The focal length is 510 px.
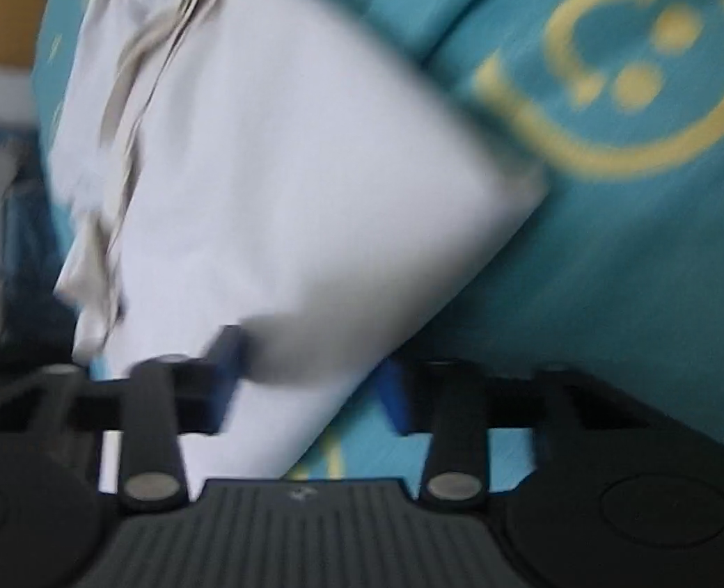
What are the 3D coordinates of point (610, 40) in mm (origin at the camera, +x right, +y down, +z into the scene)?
(64, -59, 106)

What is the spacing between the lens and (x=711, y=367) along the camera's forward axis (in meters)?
0.100

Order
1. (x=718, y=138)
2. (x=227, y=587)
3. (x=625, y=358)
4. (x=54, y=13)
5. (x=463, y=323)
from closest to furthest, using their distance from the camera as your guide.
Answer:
(x=227, y=587) < (x=718, y=138) < (x=625, y=358) < (x=463, y=323) < (x=54, y=13)

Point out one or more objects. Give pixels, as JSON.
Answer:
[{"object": "white garment", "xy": [269, 146]}]

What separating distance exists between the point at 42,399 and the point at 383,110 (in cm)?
10.2

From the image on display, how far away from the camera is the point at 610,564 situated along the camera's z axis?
0.047 metres

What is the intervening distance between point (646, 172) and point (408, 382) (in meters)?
0.074

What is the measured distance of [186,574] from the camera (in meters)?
0.045

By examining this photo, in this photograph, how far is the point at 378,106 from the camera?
12.6cm

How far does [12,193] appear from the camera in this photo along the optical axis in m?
0.849

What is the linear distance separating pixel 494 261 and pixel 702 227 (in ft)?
0.186

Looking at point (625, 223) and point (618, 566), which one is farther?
point (625, 223)

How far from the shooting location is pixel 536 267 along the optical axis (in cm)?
13.0

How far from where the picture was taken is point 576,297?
0.124m

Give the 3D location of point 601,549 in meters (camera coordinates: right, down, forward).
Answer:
(0.028, 0.030, 0.049)

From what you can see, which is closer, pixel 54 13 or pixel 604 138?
pixel 604 138

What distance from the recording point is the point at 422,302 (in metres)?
0.124

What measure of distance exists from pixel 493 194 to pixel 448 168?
12mm
